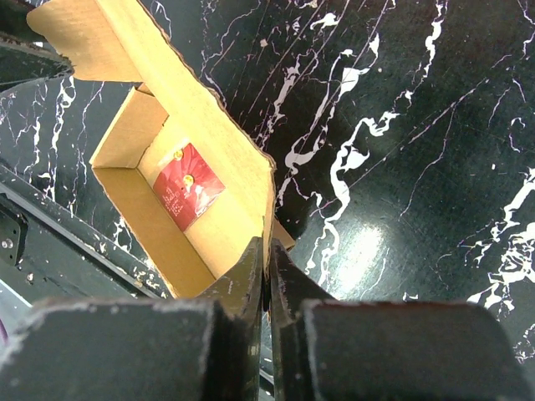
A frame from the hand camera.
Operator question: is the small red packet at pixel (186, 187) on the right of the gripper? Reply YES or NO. NO
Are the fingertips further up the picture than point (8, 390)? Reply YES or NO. YES
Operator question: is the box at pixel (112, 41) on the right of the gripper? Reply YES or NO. NO
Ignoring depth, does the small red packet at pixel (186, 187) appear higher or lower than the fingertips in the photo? higher
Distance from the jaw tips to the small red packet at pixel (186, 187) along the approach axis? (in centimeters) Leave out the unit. 13.3
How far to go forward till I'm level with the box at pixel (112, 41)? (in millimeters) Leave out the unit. 148
